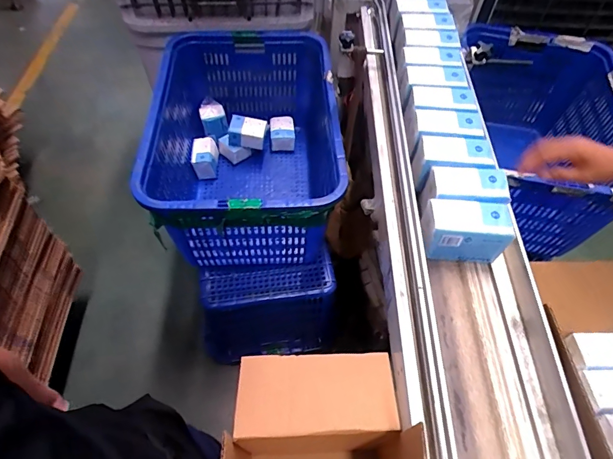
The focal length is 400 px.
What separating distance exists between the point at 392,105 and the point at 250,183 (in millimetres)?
644

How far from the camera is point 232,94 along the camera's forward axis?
141.4 cm

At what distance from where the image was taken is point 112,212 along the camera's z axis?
1751 mm

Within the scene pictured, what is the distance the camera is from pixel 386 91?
90.6 cm

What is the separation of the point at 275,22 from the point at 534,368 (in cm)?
134.7

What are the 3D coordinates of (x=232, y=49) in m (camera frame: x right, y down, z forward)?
(-0.241, -0.588, 1.292)

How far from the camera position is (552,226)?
1.109 metres

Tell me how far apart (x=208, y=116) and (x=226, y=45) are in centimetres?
24.0

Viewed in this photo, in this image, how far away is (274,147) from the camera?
145.6 cm

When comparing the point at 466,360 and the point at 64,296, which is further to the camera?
the point at 64,296

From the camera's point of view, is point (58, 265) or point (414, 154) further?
point (58, 265)

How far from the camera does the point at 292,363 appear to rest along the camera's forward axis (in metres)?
0.636

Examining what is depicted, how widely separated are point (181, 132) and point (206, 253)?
455 millimetres

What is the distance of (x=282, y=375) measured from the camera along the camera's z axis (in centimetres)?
62.4

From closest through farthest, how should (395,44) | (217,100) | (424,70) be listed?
(424,70)
(395,44)
(217,100)

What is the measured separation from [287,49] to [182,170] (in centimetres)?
54.2

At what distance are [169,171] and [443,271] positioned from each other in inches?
31.69

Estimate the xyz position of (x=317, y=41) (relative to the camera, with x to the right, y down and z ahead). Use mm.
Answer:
(35, -599, 1261)

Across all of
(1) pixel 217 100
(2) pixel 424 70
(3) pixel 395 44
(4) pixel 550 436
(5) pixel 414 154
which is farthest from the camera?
(1) pixel 217 100

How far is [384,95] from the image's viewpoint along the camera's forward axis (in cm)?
90.3

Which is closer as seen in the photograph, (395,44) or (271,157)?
(395,44)

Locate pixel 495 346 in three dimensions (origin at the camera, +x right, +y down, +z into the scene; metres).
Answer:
(0.276, 0.171, 0.580)

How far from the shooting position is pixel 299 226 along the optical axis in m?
0.991
